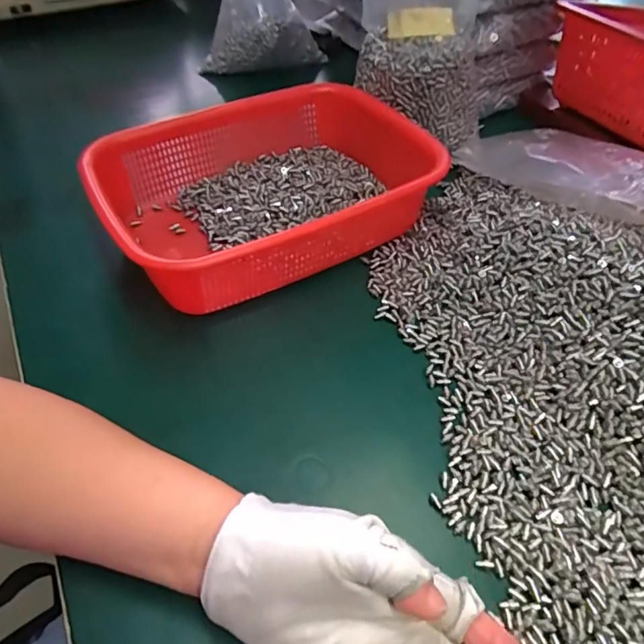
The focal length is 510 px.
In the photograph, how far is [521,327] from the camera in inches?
15.00

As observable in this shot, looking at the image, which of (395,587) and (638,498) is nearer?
(395,587)

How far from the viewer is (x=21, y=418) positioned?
283 millimetres

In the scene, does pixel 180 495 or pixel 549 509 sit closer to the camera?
pixel 180 495

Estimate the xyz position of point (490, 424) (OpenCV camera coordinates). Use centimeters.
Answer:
(11.2, 6.8, 33.8)

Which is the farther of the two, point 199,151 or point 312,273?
point 199,151

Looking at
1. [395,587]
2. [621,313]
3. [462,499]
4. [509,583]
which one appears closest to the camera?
[395,587]

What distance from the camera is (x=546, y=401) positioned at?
0.34m

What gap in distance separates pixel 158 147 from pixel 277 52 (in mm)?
308

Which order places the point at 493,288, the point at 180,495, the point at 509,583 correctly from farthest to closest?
the point at 493,288
the point at 509,583
the point at 180,495

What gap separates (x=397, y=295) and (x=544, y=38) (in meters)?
0.42

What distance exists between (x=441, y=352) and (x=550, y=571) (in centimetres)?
15.8

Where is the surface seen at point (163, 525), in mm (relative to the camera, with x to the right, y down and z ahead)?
(-75, 97, 242)

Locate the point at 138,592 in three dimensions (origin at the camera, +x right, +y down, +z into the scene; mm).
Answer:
(-99, 146, 275)

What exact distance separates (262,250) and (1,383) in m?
0.18

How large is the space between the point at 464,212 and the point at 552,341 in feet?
0.53

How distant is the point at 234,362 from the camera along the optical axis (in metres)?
0.42

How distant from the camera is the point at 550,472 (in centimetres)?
31.3

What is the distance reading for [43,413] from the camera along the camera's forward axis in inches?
11.30

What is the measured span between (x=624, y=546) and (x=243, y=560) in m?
0.21

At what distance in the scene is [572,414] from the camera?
33.5 centimetres

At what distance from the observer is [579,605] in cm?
26.5

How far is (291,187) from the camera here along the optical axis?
1.626ft
